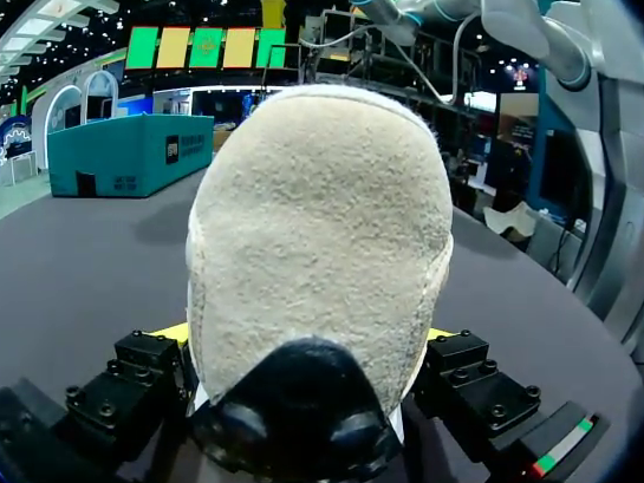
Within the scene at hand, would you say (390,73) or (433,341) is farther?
(390,73)

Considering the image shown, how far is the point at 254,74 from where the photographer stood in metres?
3.920

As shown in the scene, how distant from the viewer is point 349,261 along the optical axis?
53 mm

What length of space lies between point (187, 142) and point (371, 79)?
2.281 meters

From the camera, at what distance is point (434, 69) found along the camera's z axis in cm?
183.9

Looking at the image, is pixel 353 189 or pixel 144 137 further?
pixel 144 137

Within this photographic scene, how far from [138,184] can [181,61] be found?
17.143 ft

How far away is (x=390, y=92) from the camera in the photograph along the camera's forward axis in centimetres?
201.8

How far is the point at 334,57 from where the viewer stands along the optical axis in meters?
2.021

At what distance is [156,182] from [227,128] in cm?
323.6

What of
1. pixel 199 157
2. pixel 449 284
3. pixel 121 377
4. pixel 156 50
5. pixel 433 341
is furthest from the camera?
pixel 156 50

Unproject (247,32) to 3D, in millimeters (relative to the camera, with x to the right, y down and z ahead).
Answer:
(-1405, -4062, 3429)

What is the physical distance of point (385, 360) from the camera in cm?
5.4

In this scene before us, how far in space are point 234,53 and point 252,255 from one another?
532.5 centimetres

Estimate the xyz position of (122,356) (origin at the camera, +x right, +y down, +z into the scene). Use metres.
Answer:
(-0.063, 0.037, 0.054)

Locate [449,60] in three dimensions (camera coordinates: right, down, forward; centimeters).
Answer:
(132.6, -181.1, 179.4)

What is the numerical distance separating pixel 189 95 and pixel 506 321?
5.485 meters

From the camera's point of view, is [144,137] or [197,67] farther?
[197,67]

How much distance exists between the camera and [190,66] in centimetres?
352.0

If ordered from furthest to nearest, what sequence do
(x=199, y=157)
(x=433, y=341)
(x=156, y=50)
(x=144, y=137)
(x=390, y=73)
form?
1. (x=156, y=50)
2. (x=390, y=73)
3. (x=199, y=157)
4. (x=144, y=137)
5. (x=433, y=341)

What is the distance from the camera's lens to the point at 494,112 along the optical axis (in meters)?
3.188

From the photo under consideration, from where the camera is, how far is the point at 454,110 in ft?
6.957

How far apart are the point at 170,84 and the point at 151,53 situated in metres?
0.897
